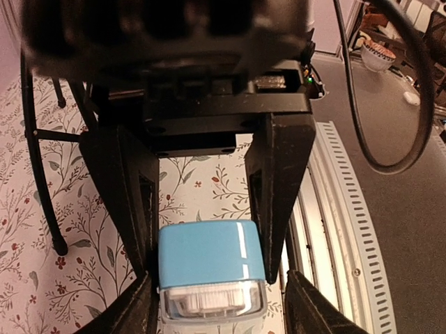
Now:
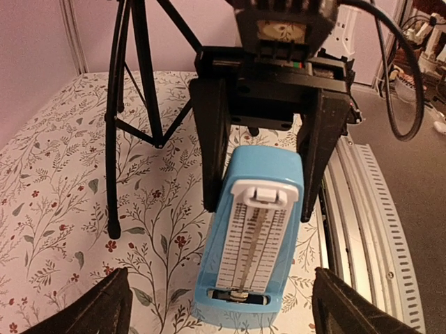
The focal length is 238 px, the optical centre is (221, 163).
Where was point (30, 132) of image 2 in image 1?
out of view
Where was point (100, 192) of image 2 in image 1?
hidden
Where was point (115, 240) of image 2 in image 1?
[63, 256]
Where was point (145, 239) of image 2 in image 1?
[92, 252]
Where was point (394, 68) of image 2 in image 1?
[360, 35]
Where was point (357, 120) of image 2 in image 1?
[320, 93]
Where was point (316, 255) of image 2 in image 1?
hidden
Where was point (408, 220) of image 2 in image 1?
[377, 206]
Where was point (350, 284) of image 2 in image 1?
[312, 286]
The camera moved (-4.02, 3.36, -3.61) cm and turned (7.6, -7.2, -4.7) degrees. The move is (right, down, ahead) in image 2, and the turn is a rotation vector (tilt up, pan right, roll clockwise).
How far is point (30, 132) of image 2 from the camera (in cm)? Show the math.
Same point in image 1: out of view, so can't triangulate
Estimated depth ≈ 46.3 cm
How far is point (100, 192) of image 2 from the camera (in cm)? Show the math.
Same point in image 1: hidden, so can't triangulate
Estimated depth ≈ 34.6 cm
